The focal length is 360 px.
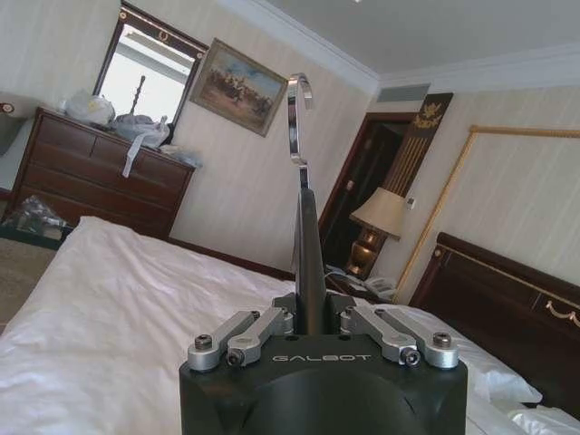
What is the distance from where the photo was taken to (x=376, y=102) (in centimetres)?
386.5

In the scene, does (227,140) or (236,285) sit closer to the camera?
(236,285)

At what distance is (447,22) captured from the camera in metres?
2.45

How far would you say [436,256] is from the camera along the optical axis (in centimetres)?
246.4

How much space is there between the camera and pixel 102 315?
2.988ft

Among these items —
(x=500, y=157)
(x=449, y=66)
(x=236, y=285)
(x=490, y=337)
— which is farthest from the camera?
(x=449, y=66)

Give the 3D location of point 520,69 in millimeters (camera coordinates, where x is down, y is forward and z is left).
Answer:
(-1050, 2429, -1572)

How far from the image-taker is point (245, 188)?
147.14 inches

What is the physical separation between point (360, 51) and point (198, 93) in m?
1.63

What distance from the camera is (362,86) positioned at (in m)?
3.90

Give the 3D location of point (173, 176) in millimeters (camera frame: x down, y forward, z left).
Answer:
(-385, 2990, 992)

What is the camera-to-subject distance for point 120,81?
119.38 inches

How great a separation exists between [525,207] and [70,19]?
141.28 inches

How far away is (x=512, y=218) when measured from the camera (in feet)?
7.06

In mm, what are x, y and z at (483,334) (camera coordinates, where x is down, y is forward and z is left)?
(644, 2022, -1094)

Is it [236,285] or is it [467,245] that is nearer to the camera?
[236,285]

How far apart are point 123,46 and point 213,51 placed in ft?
2.48

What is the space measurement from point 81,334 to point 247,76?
10.206 ft

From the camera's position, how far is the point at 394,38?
2971mm

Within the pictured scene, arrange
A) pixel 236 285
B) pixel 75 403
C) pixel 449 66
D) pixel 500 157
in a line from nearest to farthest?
pixel 75 403, pixel 236 285, pixel 500 157, pixel 449 66

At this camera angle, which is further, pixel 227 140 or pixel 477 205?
pixel 227 140

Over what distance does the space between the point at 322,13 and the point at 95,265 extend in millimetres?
2862

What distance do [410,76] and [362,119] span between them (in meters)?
0.73
